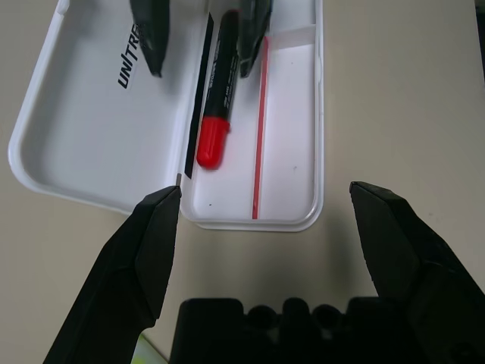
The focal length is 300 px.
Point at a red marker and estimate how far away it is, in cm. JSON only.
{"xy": [213, 114], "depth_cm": 19.3}
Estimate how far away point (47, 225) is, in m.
0.222
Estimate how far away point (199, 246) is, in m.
0.182
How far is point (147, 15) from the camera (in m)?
0.166
